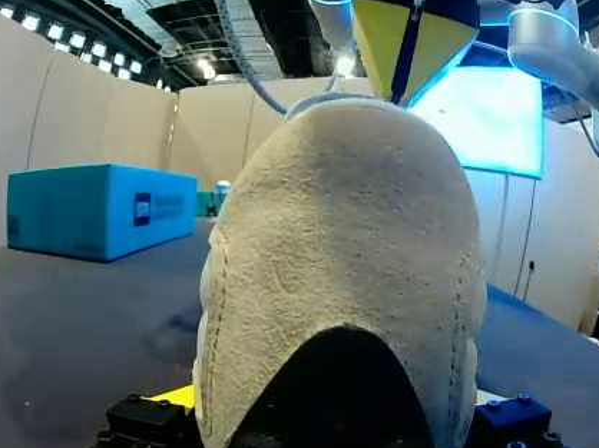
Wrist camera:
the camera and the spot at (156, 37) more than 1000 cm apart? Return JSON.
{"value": false}
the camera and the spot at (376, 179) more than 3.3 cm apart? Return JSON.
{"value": true}
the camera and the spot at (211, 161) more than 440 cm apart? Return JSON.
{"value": false}
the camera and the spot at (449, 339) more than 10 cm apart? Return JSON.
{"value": false}
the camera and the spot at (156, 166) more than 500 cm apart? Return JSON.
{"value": false}
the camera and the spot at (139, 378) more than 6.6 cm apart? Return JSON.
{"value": true}
